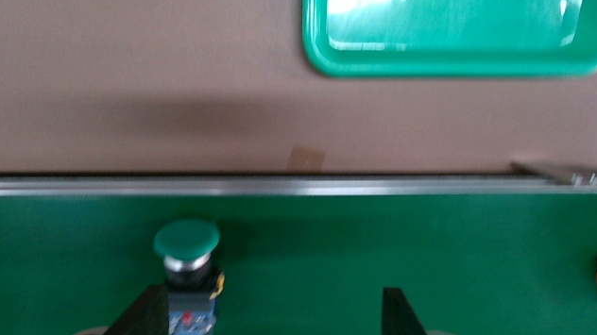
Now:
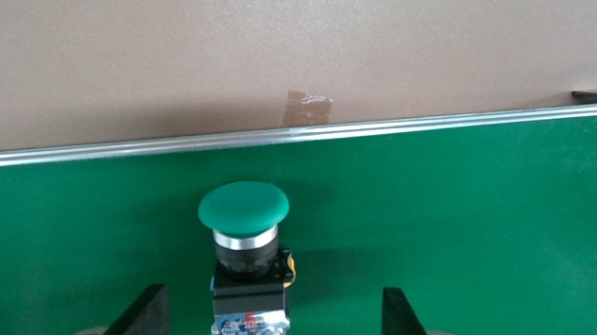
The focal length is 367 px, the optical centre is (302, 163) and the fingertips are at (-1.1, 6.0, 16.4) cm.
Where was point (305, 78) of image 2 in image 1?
[306, 137]
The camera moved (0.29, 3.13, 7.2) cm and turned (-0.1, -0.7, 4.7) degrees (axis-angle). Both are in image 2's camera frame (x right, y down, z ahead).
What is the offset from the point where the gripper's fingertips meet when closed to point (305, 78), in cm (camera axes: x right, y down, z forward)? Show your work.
Match in image 1: (306, 137)
Lens distortion: small
Without the rotation = (306, 137) rotated by (0.1, 0.7, -4.7) degrees = (308, 136)
Shift in y = 136 - 78 = 58 px
Pixels from centre = 136 - 163 = -27 px
Depth = (focal length * move down - pixels from centre * move ahead) / shift = (367 * 3.13 - (-27) * 7.2) / 58 = (1148.71 - (-194.4)) / 58 = 1343.11 / 58 = 23.2 cm
Right of the camera = (x - centre x) * depth / focal length = (305 - 302) * 23.2 / 367 = 0.2 cm
Down from the camera = (y - centre y) * depth / focal length = (78 - 163) * 23.2 / 367 = -5.4 cm
Offset = (right, down, depth) - fingertips = (0.2, -5.4, 23.2) - (-1.1, 6.0, 16.4) = (1.3, -11.4, 6.8) cm
Between the fingers? no
